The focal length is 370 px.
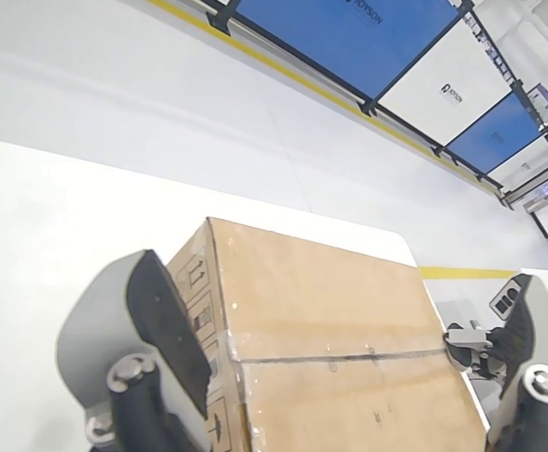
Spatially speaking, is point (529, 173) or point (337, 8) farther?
point (529, 173)

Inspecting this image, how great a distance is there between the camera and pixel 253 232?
31.4cm

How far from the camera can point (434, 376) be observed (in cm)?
34.5

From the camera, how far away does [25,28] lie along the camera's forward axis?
1491 mm

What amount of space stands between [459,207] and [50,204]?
4048 millimetres

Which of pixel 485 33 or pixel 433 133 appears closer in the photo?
pixel 485 33

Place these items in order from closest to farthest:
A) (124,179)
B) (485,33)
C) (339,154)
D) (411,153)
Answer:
(124,179)
(339,154)
(485,33)
(411,153)

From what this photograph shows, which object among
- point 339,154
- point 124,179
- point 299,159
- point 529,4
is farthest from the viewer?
point 529,4

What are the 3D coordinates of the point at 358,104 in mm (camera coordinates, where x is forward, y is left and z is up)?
(3319, -758, 1096)

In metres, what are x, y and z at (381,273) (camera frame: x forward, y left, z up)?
(0.399, -0.122, -0.053)

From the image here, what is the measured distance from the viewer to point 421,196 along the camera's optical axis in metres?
3.21

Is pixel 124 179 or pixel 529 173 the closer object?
pixel 124 179

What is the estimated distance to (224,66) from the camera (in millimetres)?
2246

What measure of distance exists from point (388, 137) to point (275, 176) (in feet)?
6.35

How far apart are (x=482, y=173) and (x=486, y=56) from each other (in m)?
2.35

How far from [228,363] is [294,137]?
2.19 metres

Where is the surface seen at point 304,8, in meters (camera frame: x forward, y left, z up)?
(2.473, -0.199, 1.409)

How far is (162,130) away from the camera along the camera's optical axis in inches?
64.44

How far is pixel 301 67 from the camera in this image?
115.90 inches

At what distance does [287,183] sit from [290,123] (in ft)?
1.87

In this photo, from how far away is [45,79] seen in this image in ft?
4.65

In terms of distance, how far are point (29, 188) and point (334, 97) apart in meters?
2.97

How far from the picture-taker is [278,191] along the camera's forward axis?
1.91m
